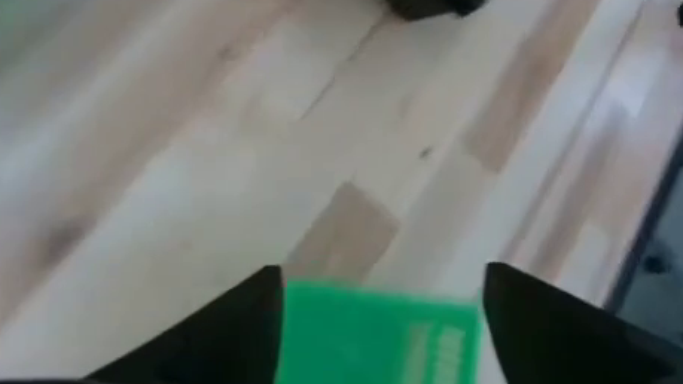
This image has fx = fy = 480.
Question: does the surface at column 18, row 273 exceed 40 cm in distance from the camera
True or false?
Answer: false

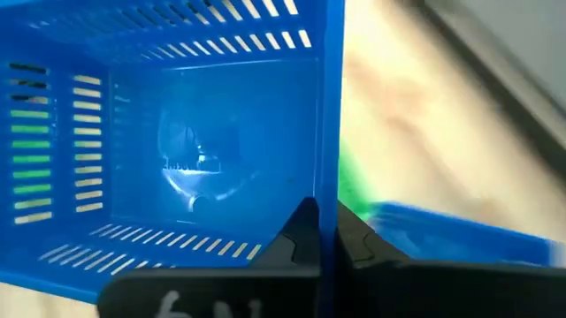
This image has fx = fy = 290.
Question: does the surface at column 257, row 39 exceed 11 cm in distance from the camera
True or false?
Answer: true

